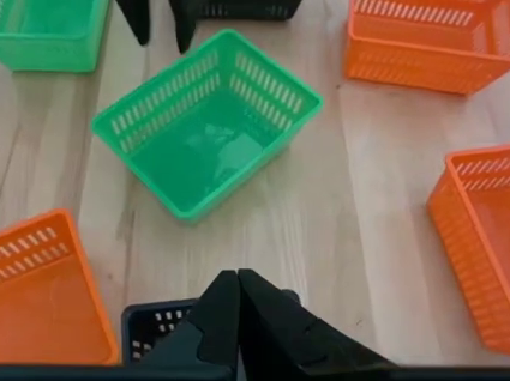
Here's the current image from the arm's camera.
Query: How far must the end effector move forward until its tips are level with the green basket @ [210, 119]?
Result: 27.5 centimetres
